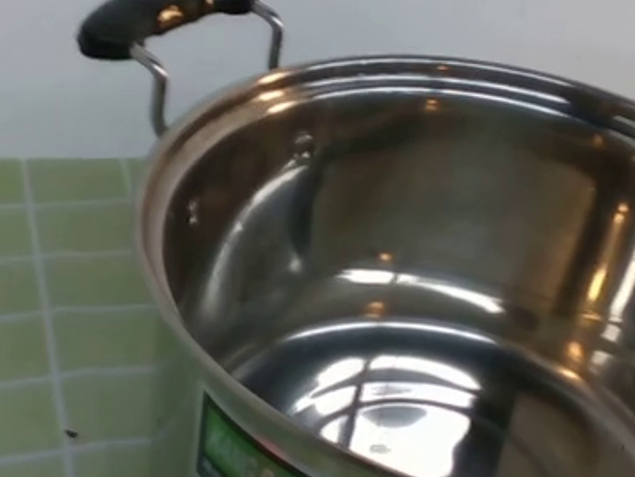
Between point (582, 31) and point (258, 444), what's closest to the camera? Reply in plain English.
Point (258, 444) sits closer.

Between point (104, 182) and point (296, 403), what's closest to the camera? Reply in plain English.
Point (296, 403) sits closer.

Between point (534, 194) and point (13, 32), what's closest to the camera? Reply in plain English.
Point (534, 194) sits closer.

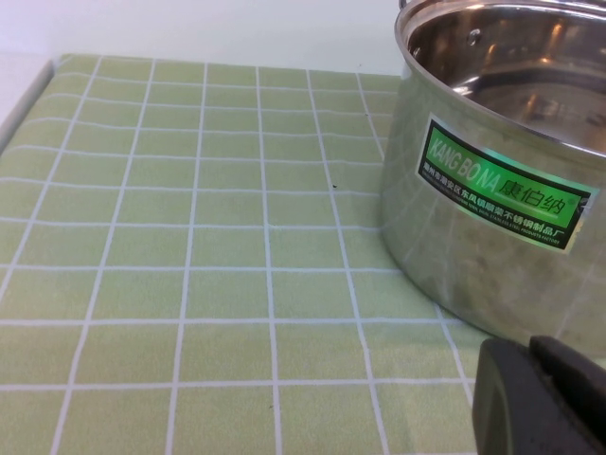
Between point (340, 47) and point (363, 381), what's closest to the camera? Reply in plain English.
Point (363, 381) sits closer.

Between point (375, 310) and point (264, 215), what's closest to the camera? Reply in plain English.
Point (375, 310) sits closer.

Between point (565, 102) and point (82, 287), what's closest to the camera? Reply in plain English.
Point (82, 287) sits closer.

